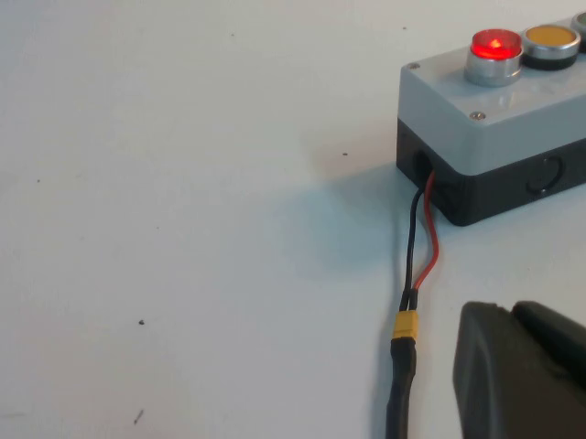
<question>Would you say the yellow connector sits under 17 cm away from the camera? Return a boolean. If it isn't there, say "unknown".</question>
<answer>False</answer>
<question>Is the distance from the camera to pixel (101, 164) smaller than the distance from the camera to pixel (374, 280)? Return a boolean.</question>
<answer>False</answer>
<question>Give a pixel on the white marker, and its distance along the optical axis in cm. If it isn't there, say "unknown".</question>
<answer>unknown</answer>
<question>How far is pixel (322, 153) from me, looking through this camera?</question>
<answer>37.6 cm</answer>
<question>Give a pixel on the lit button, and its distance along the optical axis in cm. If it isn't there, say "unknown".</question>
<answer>(494, 47), 27.1 cm</answer>
